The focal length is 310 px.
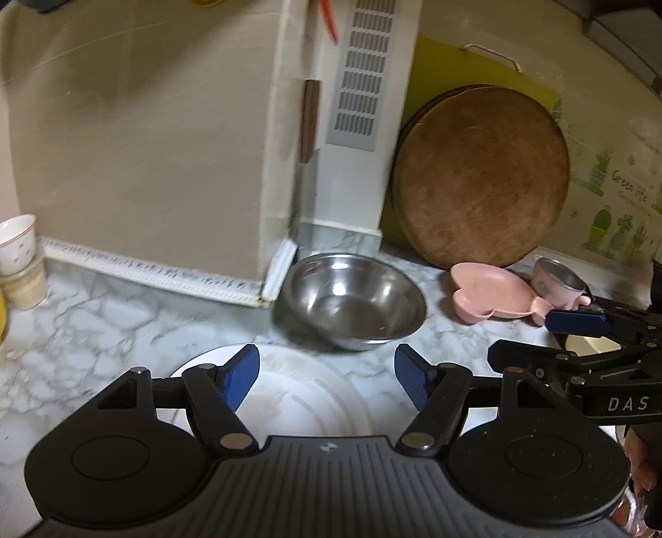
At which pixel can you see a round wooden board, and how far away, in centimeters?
(482, 178), 48.4 centimeters

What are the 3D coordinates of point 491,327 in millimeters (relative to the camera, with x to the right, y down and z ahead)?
(277, 89, 467)

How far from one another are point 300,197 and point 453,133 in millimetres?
273

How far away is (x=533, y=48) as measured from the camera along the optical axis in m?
0.429

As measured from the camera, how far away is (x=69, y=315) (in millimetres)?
337

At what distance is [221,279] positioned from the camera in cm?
35.9

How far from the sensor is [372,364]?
37.4 cm

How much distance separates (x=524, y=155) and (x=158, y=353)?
25.77 inches

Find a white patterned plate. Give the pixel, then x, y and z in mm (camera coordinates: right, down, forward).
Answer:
(290, 397), at (-39, 128, 304)

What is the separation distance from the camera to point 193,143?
0.271 metres

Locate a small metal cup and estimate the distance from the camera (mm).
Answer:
(557, 284), 481 mm

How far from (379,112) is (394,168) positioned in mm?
99

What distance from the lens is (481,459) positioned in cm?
5.0

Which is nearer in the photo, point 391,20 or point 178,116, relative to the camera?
point 178,116

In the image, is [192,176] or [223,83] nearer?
[223,83]

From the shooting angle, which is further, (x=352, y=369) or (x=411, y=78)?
(x=411, y=78)

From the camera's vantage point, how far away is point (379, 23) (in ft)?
1.211

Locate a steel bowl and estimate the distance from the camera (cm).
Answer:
(352, 302), 46.9 cm

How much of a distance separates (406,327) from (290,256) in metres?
0.194

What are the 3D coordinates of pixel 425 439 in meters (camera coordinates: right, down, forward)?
(0.022, 0.037, 0.060)

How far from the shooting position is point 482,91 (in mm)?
393
